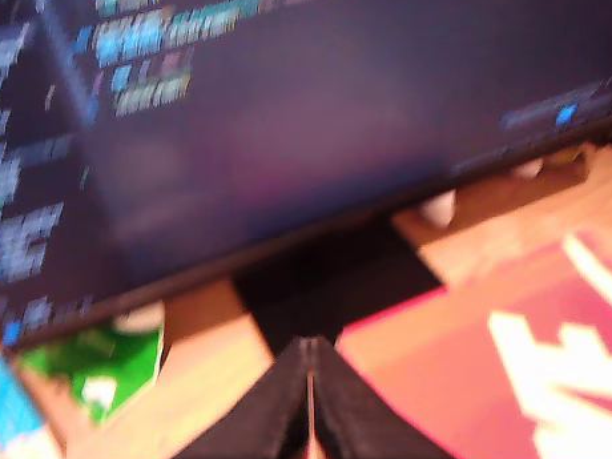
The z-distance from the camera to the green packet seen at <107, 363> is 21 inches.
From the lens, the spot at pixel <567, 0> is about 18 inches away.
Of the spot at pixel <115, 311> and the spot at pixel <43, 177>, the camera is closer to the spot at pixel <43, 177>.
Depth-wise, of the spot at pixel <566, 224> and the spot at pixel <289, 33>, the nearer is the spot at pixel <289, 33>.
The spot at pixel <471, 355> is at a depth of 15 inches.
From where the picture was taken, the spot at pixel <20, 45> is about 13 inches away.
